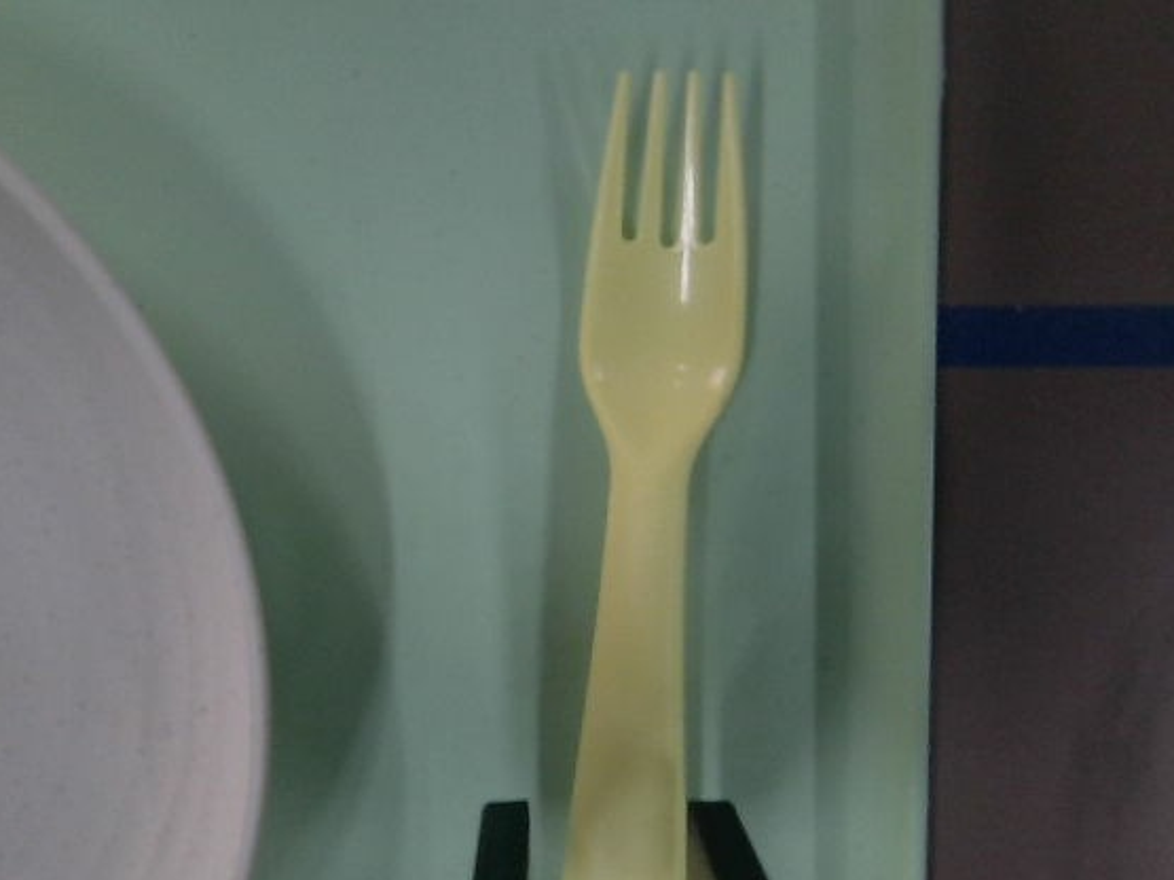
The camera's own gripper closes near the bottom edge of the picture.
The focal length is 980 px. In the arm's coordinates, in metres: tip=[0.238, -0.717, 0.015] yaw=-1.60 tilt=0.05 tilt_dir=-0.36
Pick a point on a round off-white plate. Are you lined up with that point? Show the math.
Round off-white plate: pixel (58, 650)
Spot straight below the gripper: (608, 864)
Error right in the picture ~ -0.088 m
Error up in the picture ~ 0.037 m
Picture right, in the arm's axes = (cos(yaw), sin(yaw)) = (cos(-1.60), sin(-1.60)) = (-0.029, -1.000)
Picture up, in the arm's axes = (-sin(yaw), cos(yaw)) = (1.000, -0.029)
Move = error right * picture right + error up * picture up = -0.088 * (-0.029, -1.000) + 0.037 * (1.000, -0.029) = (0.040, 0.087) m
Target = tip + move = (0.238, -0.717) + (0.040, 0.087) = (0.278, -0.630) m
Distance to move = sqrt(0.040**2 + 0.087**2) = 0.096 m
Lined up (within 0.02 m)? 0.096 >= 0.02, so no
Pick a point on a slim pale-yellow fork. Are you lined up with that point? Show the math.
Slim pale-yellow fork: pixel (665, 301)
Spot straight below the gripper: (608, 864)
Error right in the picture ~ 0.010 m
Error up in the picture ~ 0.090 m
Picture right, in the arm's axes = (cos(yaw), sin(yaw)) = (cos(-1.60), sin(-1.60)) = (-0.029, -1.000)
Picture up, in the arm's axes = (-sin(yaw), cos(yaw)) = (1.000, -0.029)
Move = error right * picture right + error up * picture up = 0.010 * (-0.029, -1.000) + 0.090 * (1.000, -0.029) = (0.090, -0.013) m
Target = tip + move = (0.238, -0.717) + (0.090, -0.013) = (0.328, -0.730) m
Distance to move = sqrt(0.090**2 + (-0.013)**2) = 0.091 m
Lined up (within 0.02 m)? 0.091 >= 0.02, so no
